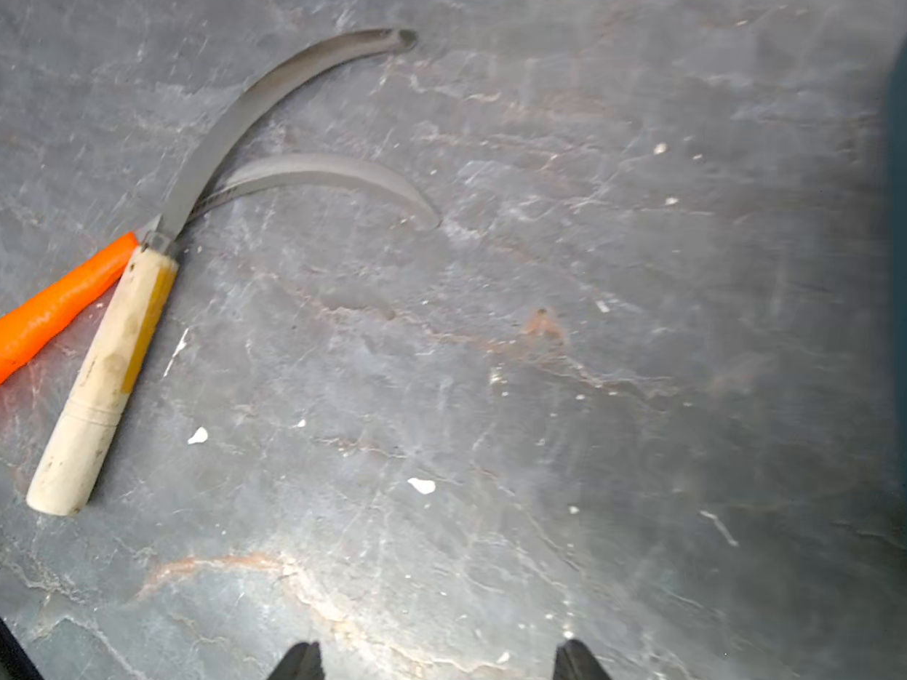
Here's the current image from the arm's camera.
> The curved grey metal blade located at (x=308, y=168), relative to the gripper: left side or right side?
left
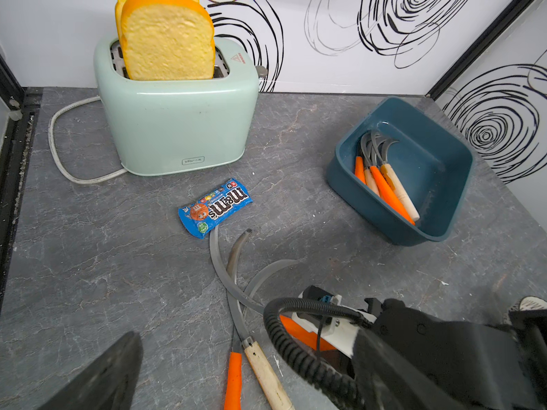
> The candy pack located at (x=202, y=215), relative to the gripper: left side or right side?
left
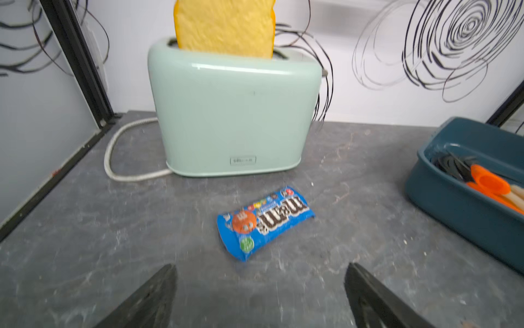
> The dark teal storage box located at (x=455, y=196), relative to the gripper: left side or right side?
right
